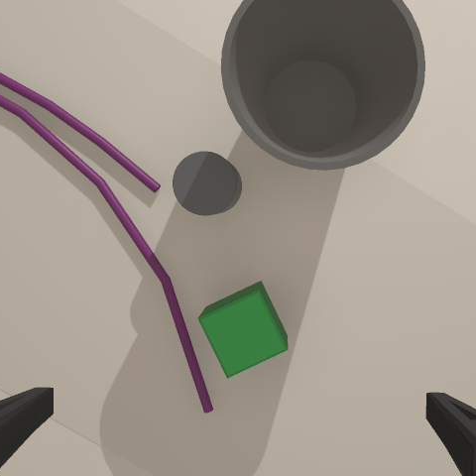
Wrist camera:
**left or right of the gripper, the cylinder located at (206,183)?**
left

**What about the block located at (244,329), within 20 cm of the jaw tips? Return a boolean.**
true

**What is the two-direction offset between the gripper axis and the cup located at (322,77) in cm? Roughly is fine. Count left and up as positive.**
-3, 13

